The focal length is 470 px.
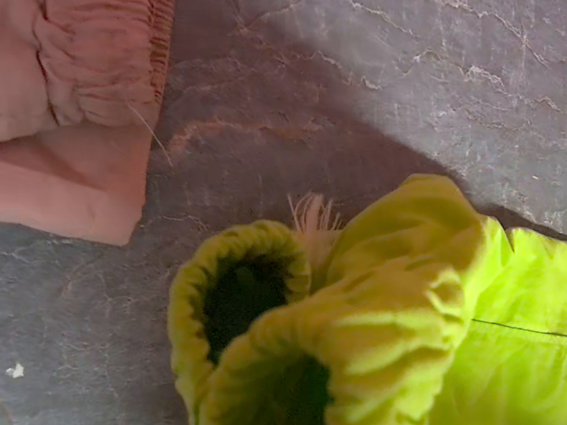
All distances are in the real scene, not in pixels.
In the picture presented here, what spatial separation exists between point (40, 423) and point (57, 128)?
124mm

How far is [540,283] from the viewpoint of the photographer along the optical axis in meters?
0.34

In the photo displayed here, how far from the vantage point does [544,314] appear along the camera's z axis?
1.134 feet

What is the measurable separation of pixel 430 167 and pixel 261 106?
128 mm

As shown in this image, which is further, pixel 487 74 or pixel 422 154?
pixel 487 74

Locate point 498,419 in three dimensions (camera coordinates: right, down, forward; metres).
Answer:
(0.159, 0.142, 0.323)

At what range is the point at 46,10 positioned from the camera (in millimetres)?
178

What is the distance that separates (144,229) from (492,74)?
27.2 centimetres

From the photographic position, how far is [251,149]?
26.5 cm

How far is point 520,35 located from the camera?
0.37 metres

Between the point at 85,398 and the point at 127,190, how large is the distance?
0.10 metres

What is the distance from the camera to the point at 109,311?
22.7cm

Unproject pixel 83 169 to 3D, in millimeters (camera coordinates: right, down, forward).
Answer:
(-84, -15, 206)

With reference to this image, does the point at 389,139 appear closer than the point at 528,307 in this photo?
Yes

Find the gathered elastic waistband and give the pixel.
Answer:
(334, 378)

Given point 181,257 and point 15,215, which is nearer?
point 15,215

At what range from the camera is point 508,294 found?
330 millimetres

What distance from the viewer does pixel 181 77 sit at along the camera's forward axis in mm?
250
